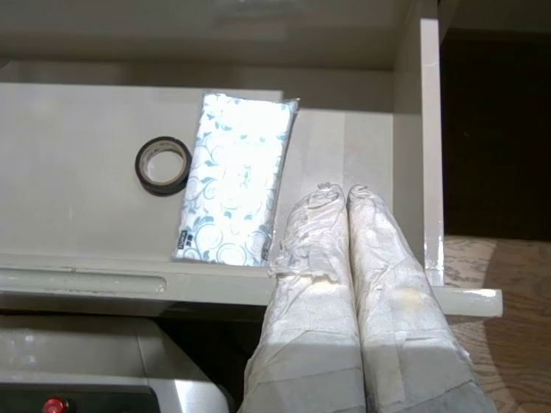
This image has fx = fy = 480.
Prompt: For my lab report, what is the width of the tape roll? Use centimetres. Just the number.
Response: 6.2

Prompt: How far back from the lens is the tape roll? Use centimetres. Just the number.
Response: 55.1

